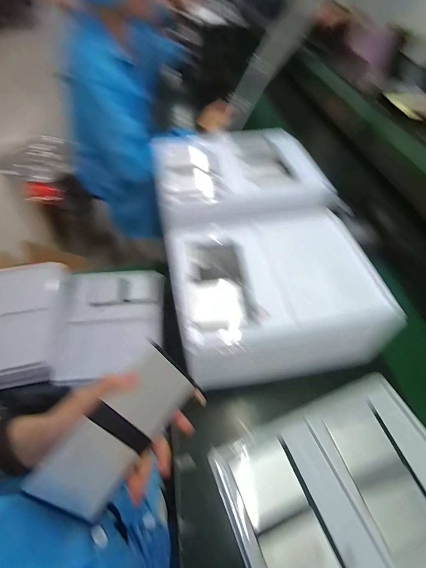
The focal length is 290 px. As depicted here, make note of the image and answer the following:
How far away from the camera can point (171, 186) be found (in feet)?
1.863

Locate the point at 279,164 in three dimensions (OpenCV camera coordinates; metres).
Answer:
(0.140, -0.253, 0.624)

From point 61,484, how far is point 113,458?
52 millimetres

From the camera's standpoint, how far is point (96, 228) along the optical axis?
1638 mm

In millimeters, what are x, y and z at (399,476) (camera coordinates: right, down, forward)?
(268, 277, 422)

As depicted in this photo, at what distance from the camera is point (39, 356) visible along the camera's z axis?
721mm

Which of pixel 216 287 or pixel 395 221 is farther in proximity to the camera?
pixel 395 221

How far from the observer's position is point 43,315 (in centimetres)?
73.9

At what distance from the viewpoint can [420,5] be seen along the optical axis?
1.632 metres

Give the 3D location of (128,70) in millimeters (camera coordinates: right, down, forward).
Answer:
(-223, -560, 772)

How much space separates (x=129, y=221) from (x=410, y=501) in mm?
1022

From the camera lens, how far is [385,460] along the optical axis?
1.436 ft

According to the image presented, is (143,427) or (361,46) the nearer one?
(143,427)

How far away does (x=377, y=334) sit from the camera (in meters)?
0.455

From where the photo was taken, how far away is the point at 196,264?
0.502 metres

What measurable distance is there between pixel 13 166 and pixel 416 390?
5.576ft

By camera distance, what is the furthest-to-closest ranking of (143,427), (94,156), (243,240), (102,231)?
(102,231) → (94,156) → (243,240) → (143,427)

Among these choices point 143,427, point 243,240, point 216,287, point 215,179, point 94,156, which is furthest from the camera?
point 94,156

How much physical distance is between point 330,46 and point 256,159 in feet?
6.398

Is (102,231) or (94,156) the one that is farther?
(102,231)

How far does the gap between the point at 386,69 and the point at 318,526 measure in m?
2.546

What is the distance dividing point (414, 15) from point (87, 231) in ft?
7.340

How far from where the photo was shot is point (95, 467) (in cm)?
30.7
